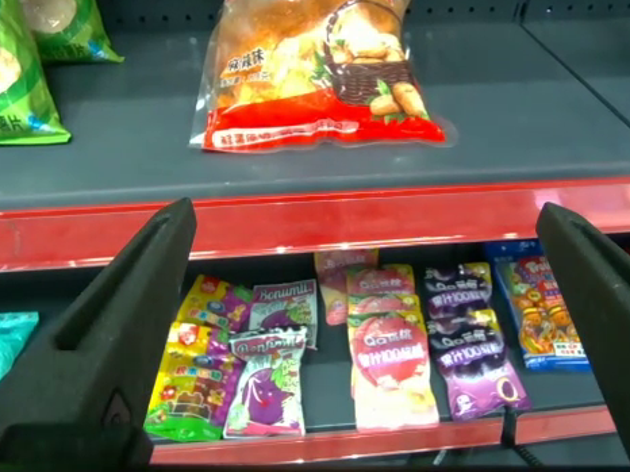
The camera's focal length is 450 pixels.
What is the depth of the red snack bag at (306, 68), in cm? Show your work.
Actual span: about 15.1 cm
Edges: (206, 68), (410, 68)
Span in the image = 410 - 206 = 204 px
Distance = focal length * actual span / span in the image = 450 * 15.1 / 204 = 33.3 cm
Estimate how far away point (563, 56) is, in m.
0.459
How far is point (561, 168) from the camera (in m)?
0.313
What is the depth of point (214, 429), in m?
0.587
